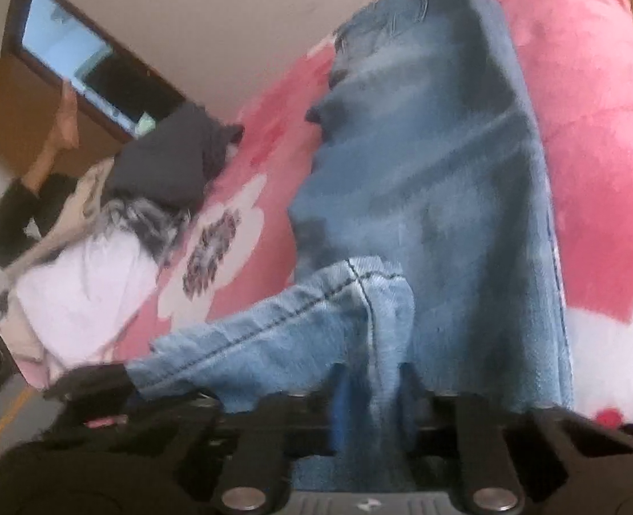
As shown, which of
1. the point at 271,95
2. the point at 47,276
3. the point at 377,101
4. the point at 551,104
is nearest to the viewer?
the point at 551,104

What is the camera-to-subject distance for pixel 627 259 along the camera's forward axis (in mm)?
132

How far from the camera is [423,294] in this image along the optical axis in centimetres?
18.9

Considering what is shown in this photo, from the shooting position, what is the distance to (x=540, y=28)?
0.258 m

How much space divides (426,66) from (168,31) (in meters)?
1.919

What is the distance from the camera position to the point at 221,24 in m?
1.715

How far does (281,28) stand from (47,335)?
1.596 metres

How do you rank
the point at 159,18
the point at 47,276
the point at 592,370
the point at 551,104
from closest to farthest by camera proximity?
the point at 592,370, the point at 551,104, the point at 47,276, the point at 159,18

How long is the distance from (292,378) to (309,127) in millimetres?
416

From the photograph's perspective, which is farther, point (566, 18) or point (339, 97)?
point (339, 97)

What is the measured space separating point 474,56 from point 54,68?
2.768m

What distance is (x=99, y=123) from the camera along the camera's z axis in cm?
229.1

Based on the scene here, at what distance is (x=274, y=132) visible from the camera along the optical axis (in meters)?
0.663

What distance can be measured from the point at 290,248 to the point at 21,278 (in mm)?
578

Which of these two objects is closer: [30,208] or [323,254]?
[323,254]

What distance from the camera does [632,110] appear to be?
0.170 m

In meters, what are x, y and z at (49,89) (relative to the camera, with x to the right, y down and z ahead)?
(-1.646, -1.028, 2.081)

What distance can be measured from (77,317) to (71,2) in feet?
6.380

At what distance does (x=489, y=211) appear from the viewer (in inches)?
7.33

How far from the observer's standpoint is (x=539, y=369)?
0.120 metres

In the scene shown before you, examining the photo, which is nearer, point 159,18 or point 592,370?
point 592,370

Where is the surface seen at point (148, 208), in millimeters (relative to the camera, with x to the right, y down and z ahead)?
(-289, -86, 691)

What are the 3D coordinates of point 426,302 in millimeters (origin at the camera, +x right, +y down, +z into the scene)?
(49, 20, 186)
